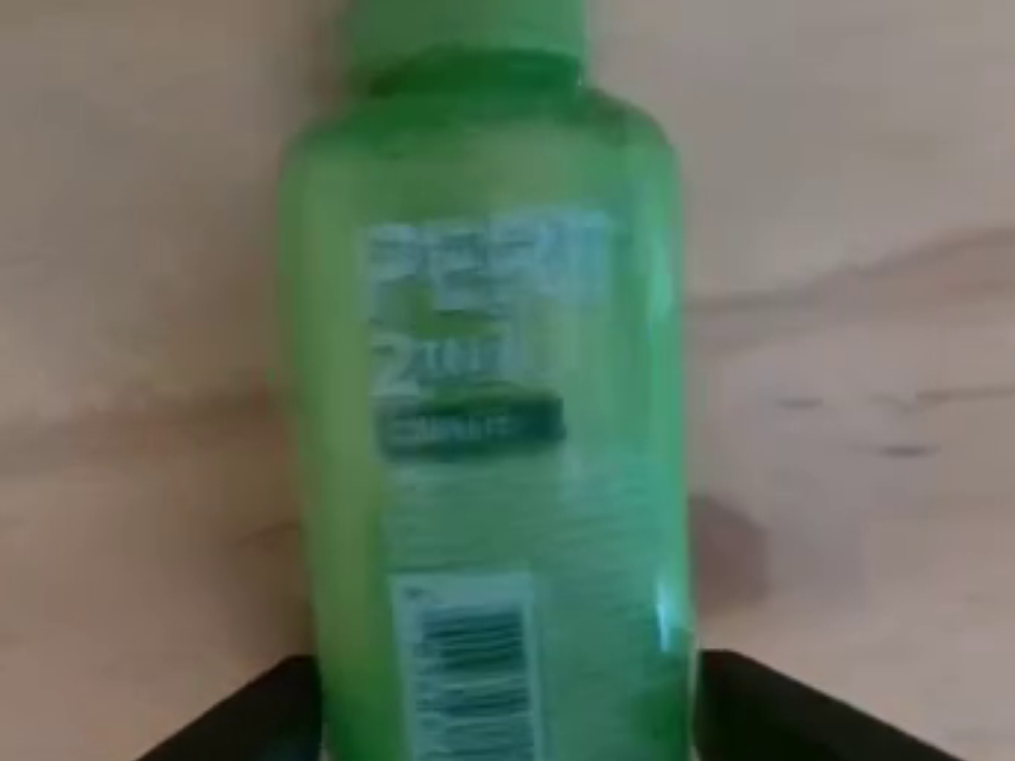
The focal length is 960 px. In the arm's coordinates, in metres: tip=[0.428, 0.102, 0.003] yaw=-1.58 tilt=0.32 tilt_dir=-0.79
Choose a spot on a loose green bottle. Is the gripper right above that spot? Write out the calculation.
Loose green bottle: pixel (503, 494)
Spot straight below the gripper: (526, 684)
Offset right in the picture: about -0.010 m
Offset up in the picture: about 0.024 m
Picture right, in the arm's axes = (cos(yaw), sin(yaw)) = (cos(-1.58), sin(-1.58)) = (-0.009, -1.000)
Picture up, in the arm's axes = (-sin(yaw), cos(yaw)) = (1.000, -0.009)
Move = offset right * picture right + offset up * picture up = -0.010 * (-0.009, -1.000) + 0.024 * (1.000, -0.009) = (0.024, 0.010) m
New position = tip + move = (0.428, 0.102) + (0.024, 0.010) = (0.452, 0.112) m
Distance to move = sqrt(0.024^2 + 0.010^2) = 0.026 m
Lined up (within 0.02 m)? 0.026 >= 0.02, so no
